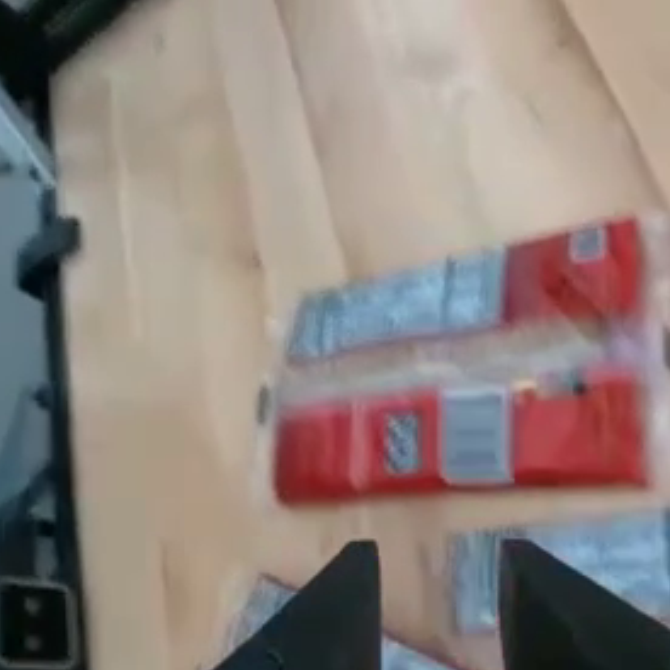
is one of the packets thinner than 40 mm across
Yes or no? -> No.
